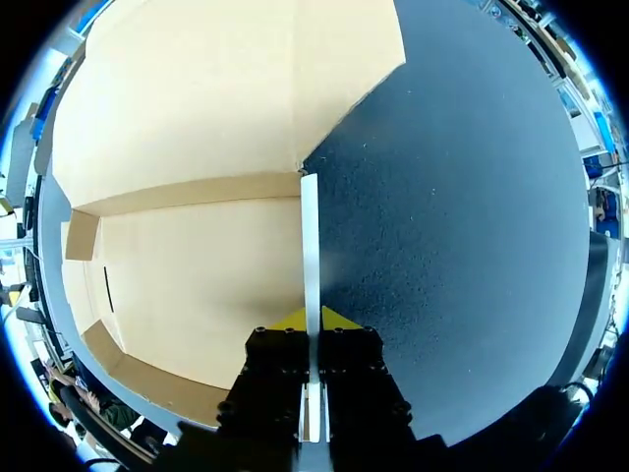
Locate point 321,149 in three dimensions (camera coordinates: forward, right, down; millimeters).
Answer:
(106, 3, -47)

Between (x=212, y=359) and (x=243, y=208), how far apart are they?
0.103 metres

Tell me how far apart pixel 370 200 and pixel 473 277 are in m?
0.086

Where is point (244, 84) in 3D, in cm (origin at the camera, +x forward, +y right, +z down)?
(10.6, -4.9, -10.4)

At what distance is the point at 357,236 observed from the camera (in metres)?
0.107

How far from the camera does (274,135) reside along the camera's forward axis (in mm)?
106

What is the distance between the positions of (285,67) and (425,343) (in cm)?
20.4

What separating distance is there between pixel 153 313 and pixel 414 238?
0.605ft

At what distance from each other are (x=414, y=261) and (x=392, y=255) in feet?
0.045

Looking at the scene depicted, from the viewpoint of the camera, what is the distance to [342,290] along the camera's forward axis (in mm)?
108

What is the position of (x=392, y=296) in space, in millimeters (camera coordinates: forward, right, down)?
(107, 42, 33)

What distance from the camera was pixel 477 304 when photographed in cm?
10.4

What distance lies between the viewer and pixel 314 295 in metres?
0.077

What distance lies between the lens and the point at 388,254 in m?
0.106

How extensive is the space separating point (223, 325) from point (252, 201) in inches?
3.03

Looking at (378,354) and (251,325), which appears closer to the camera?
(378,354)

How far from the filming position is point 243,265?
10.9 centimetres

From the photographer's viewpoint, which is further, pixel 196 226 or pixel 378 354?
pixel 196 226

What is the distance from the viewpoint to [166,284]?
0.362ft

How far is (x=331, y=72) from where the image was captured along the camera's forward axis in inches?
4.09
